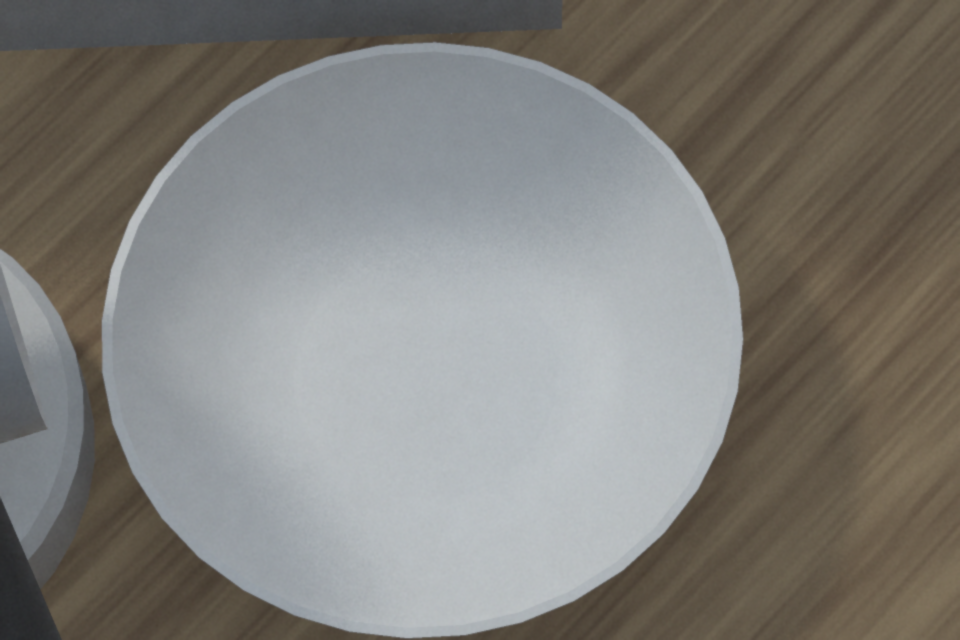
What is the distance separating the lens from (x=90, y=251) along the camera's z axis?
41.68 inches

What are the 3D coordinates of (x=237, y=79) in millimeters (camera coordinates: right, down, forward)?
(-76, -75, 1080)

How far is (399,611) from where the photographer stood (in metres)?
0.984

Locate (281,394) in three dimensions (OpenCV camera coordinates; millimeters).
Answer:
(-59, 22, 1035)

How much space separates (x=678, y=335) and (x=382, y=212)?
102mm

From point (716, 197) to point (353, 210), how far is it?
0.112 m

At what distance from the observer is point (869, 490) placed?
102.5cm

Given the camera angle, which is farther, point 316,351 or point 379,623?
point 316,351

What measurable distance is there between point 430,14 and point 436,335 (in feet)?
0.342

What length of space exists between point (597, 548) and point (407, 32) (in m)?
0.189

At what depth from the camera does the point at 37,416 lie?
0.906 metres

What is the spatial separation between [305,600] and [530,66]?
17.7cm

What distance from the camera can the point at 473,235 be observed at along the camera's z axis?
3.457ft

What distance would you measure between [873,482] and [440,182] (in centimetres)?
16.0

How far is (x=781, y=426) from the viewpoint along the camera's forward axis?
40.69 inches

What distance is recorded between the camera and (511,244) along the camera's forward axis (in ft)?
3.452

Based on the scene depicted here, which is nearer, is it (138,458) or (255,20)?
(138,458)

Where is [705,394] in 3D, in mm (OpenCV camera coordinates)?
(66, 22, 1005)

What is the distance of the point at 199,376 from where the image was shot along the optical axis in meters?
1.027

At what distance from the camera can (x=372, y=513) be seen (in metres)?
1.021
